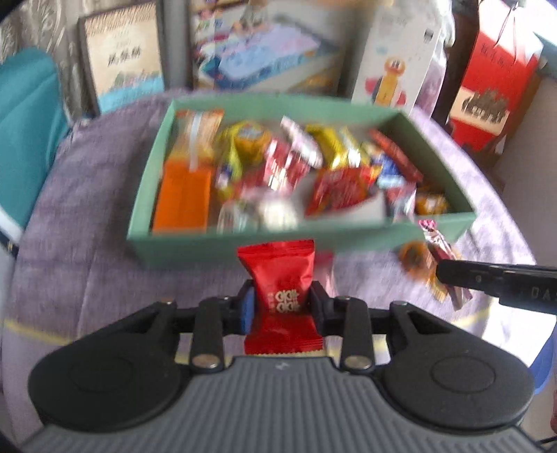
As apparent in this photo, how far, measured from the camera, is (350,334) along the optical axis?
7.5cm

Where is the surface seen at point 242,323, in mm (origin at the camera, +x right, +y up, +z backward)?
(-15, -41, -98)

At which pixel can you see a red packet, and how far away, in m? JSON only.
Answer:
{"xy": [280, 278], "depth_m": 0.135}

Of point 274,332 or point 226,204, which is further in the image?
point 226,204

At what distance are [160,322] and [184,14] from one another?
50.5cm

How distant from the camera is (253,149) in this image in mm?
316

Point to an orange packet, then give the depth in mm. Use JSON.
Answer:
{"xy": [184, 198], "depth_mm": 257}

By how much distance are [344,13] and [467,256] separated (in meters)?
0.470

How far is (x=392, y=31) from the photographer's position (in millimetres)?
333

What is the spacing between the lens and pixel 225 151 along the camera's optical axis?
0.990 feet

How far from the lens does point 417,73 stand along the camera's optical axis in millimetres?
391

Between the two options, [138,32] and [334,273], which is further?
[138,32]

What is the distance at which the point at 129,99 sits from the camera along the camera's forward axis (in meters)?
0.404

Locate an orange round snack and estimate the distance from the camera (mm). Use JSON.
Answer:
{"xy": [414, 258], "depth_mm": 255}

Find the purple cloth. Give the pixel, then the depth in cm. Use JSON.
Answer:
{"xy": [80, 216], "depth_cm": 25.6}

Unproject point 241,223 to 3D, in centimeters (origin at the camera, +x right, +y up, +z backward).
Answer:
(-3.5, -0.1, -22.6)

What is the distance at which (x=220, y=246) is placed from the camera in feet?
0.702

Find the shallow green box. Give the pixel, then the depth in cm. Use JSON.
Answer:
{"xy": [222, 240], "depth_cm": 20.6}

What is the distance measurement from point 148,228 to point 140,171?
122mm

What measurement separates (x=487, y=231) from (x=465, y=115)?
709 millimetres

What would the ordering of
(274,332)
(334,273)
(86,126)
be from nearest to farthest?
(274,332)
(334,273)
(86,126)

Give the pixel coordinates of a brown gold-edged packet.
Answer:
(438, 285)

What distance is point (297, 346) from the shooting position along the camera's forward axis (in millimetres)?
126
